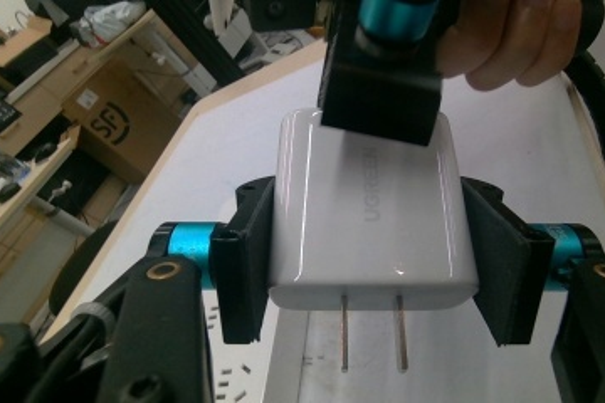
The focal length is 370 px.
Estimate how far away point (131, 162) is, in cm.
275.1
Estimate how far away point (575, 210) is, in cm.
19.0
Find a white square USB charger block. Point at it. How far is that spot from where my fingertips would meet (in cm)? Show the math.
Where the fingertips would meet: pixel (364, 225), depth ~ 11.4 cm
White square USB charger block: pixel (370, 245), depth ~ 8.3 cm
Ahead = object depth - fingertip depth = 8.3 - 11.4 = -3.1 cm
Right of the fingertips ~ -0.1 cm
Down from the fingertips ~ 0.3 cm
Total distance = sqrt(ahead**2 + right**2 + down**2) = sqrt((-3.1)**2 + (-0.1)**2 + 0.3**2) = 3.1 cm
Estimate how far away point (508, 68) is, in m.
0.16
